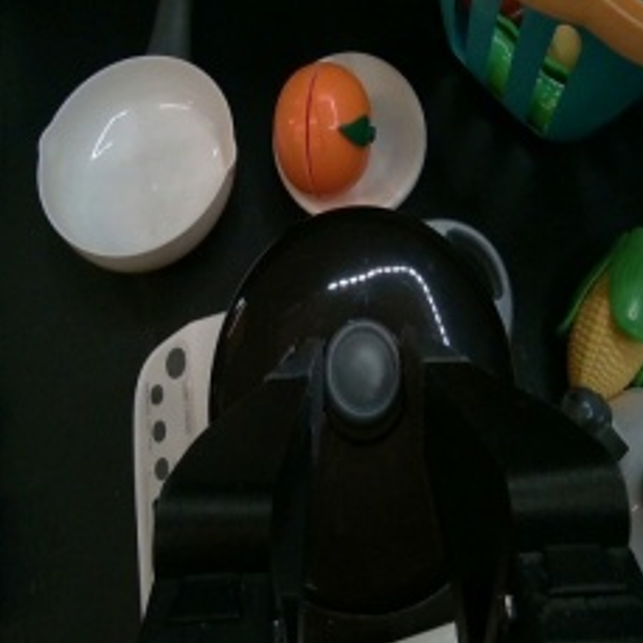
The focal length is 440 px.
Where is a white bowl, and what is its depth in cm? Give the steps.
Position in the image: (138, 155)
Endpoints: (72, 93), (209, 230)
Apparent span = √((209 - 72)² + (230 - 93)²) = 194 px
Real span ≈ 12.0 cm
Depth = focal length · real span / apparent span = 440 · 12.0 / 194 = 27.2 cm
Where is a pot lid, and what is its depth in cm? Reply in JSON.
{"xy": [360, 369], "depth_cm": 14.2}
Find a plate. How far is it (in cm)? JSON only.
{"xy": [400, 130], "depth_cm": 29.8}
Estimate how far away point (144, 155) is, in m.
0.30
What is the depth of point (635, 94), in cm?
24.3
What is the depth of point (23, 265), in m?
0.29
